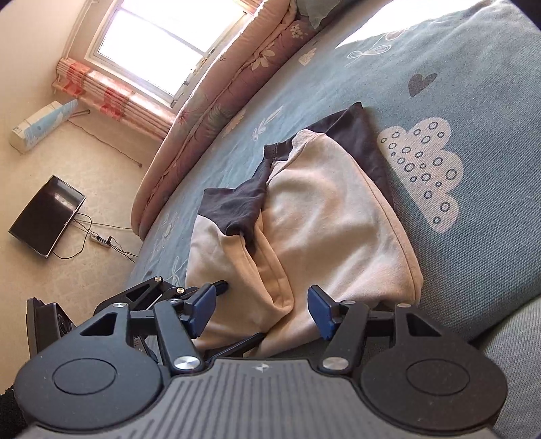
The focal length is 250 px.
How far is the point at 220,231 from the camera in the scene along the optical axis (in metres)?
0.255

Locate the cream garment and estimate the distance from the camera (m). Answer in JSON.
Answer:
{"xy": [304, 216], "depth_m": 0.233}

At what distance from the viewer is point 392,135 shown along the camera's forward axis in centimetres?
20.5

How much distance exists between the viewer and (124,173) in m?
2.411

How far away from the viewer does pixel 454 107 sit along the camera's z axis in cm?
14.8

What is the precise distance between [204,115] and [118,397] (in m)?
1.156

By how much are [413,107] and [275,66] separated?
0.821 m

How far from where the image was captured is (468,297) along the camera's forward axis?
0.100 metres

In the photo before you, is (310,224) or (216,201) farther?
(216,201)

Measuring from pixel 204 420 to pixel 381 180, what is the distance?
200 millimetres

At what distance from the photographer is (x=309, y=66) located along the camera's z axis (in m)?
0.518

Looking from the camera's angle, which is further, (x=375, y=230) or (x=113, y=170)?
(x=113, y=170)

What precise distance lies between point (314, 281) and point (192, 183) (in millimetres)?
827

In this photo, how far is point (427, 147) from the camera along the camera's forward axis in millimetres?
164

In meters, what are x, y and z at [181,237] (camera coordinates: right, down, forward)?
(-0.220, 0.012, 0.661)

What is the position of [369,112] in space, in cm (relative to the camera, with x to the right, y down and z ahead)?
(12.2, -13.6, 24.5)

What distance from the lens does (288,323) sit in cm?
19.3

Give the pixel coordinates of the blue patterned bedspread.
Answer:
[473,101]

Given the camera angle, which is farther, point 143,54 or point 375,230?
point 143,54
